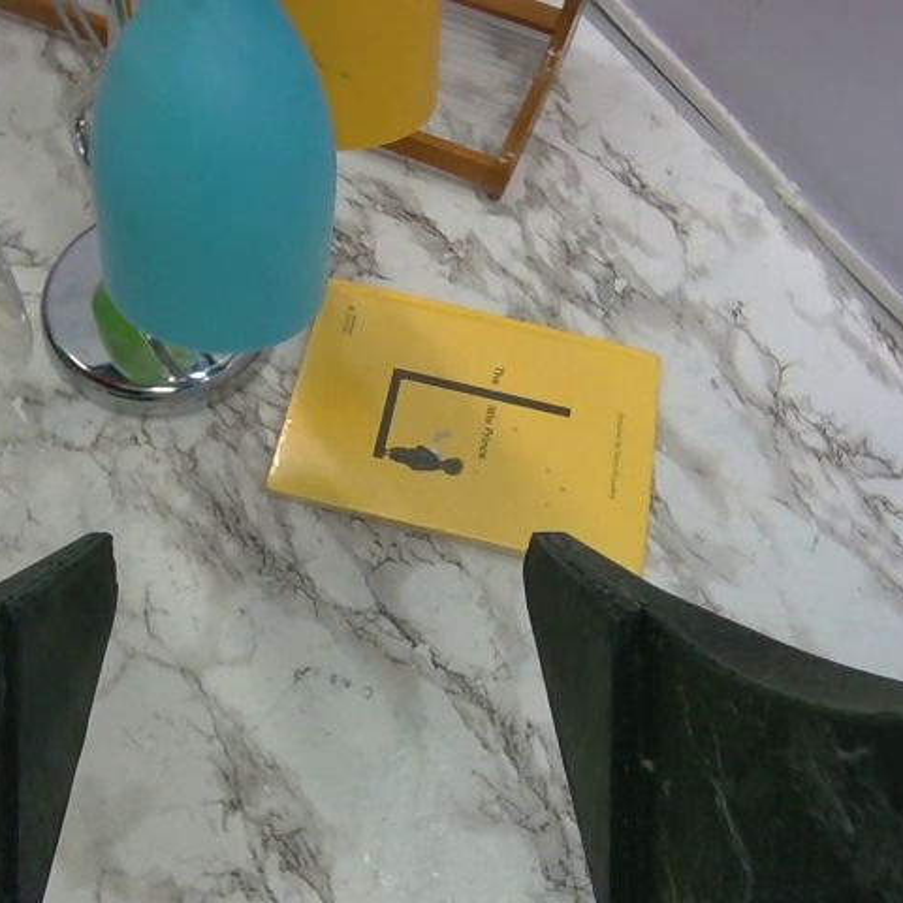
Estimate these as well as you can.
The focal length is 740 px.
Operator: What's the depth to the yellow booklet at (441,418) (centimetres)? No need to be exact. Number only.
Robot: 44
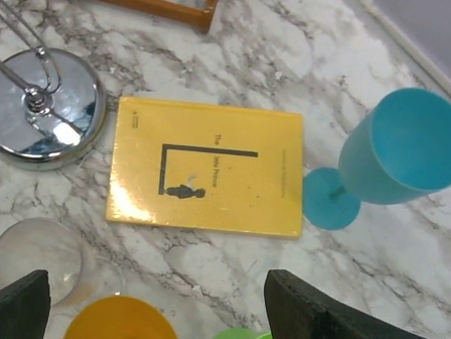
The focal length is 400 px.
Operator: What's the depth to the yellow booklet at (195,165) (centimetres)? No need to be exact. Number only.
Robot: 45
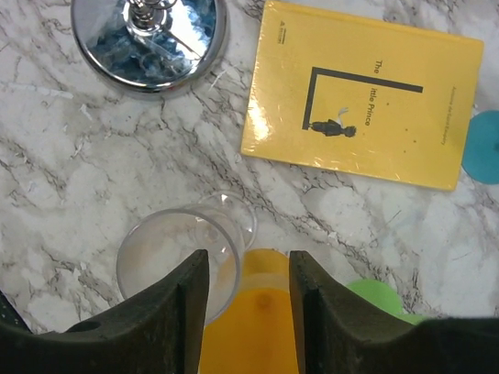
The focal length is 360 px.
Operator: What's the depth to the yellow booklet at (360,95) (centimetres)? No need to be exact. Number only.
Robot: 34
